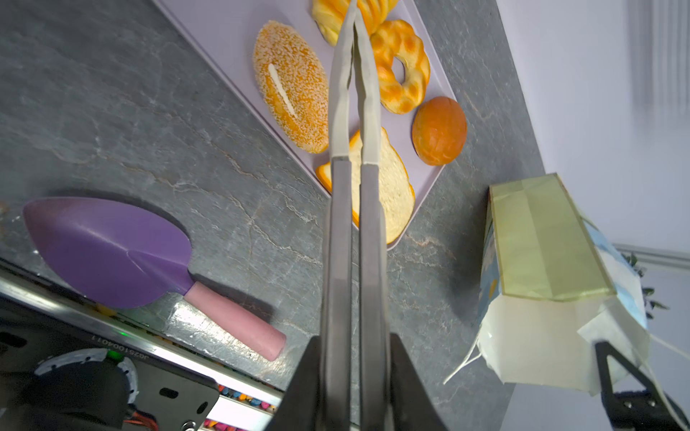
**Question:** From the camera's point of view, is point 432,321 more than 1000 millimetres away?
**Answer:** No.

**Question:** Point 618,52 vs point 119,113, which is nearer the lens? Reply in plain English.
**Answer:** Should be point 119,113.

**Question:** Estimate depth: point 189,236. Reply in plain English.
**Answer:** That's 220 millimetres.

**Question:** Which sits further from the lens, point 165,249 or point 467,245? Reply in plain English.
**Answer:** I think point 467,245.

**Question:** Tell me the distance from the viewpoint to point 121,333. Reply in plain English.
**Answer:** Point 121,333 sits about 200 millimetres away.

**Question:** Can you estimate how far point 189,236 is from point 618,52? Reply in plain English.
**Answer:** About 754 millimetres.

